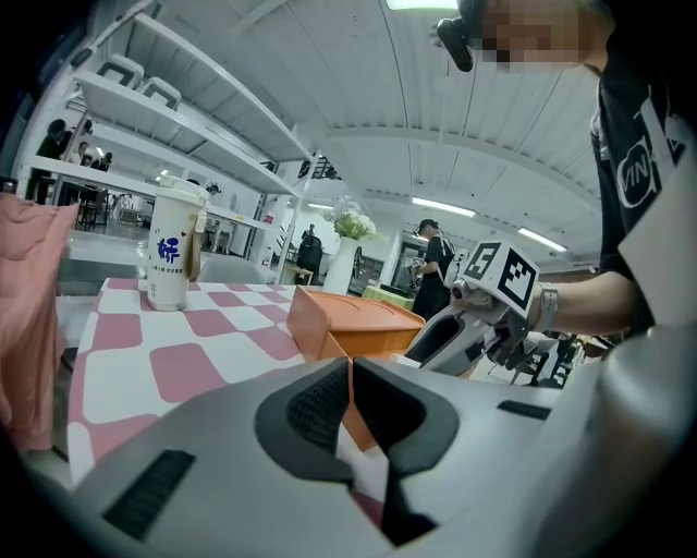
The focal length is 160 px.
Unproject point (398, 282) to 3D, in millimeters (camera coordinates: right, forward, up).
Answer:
(1388, 4442, -150)

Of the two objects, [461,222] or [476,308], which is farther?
[461,222]

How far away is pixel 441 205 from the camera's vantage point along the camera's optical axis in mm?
2576

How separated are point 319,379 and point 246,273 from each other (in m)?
0.761

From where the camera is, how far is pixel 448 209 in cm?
259.4

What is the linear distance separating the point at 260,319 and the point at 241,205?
446.6 cm

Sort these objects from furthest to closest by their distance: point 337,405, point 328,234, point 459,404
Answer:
1. point 328,234
2. point 337,405
3. point 459,404

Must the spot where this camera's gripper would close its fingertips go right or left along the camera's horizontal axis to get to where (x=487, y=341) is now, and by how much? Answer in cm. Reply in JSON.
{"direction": "right", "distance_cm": 14.8}

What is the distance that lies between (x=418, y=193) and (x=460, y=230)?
1.747 metres

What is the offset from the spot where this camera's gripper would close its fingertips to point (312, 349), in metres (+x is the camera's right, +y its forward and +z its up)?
(-0.055, 0.095, -0.042)

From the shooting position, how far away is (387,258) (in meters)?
4.175

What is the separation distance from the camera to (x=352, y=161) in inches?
112.29

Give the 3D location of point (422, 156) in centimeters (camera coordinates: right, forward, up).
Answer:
(115.3, 209.9, 188.6)

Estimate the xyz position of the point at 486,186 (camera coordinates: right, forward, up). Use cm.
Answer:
(233.6, 208.6, 153.0)

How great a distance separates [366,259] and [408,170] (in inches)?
97.39

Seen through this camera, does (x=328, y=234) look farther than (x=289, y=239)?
Yes

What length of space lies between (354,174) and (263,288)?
3.600 metres

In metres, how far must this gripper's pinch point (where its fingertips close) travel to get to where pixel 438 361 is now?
0.108

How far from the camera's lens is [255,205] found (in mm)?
3812

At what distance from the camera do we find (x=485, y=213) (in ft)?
9.258

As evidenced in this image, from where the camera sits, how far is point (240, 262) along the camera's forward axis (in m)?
0.707

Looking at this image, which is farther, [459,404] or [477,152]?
[477,152]

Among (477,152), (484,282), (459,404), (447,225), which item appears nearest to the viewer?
(459,404)

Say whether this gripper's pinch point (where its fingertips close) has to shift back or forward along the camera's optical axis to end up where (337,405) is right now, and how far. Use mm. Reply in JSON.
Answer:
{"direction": "back", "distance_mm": 26}

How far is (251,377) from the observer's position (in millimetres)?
147

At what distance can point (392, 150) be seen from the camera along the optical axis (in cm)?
221.7

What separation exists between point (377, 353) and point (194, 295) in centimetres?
37.4
